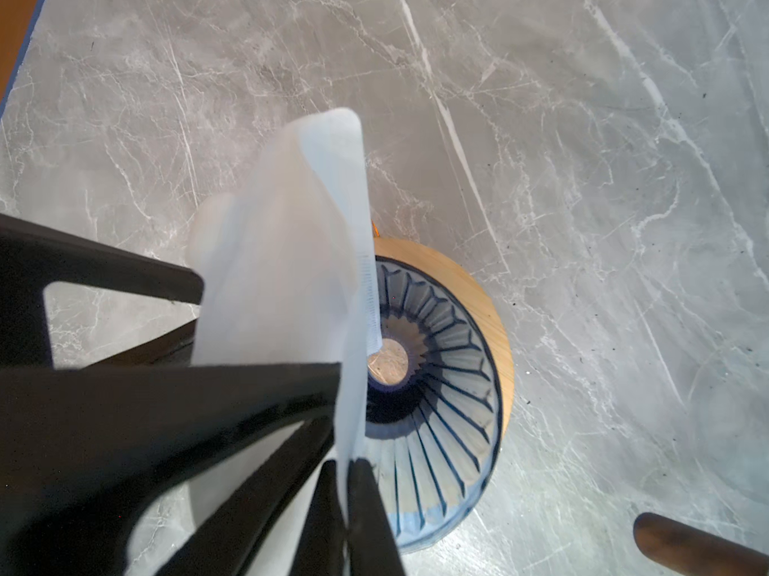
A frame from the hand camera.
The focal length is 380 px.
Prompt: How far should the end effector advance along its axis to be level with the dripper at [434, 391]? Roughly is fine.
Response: 6cm.

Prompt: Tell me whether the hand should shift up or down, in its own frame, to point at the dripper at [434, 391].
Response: Move down.

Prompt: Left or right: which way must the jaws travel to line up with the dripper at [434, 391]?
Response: That's right.

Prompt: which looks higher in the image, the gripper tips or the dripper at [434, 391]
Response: In the image, the dripper at [434, 391] appears higher than the gripper tips.

